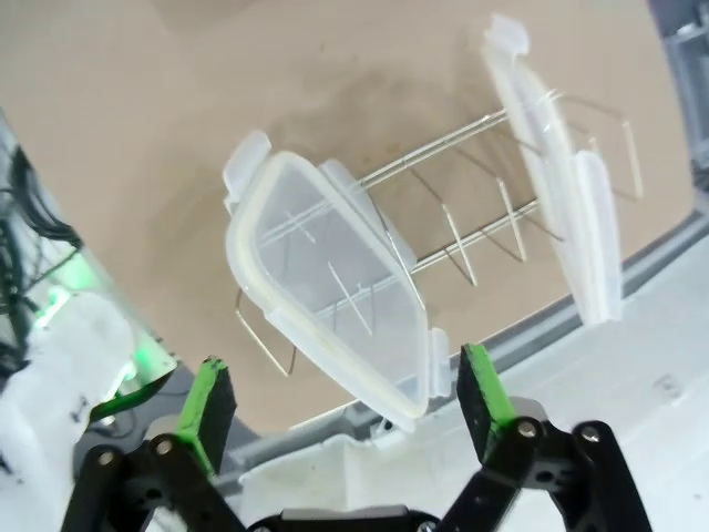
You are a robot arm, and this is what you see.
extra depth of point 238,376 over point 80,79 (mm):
138
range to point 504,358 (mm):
1608
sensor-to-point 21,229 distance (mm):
453
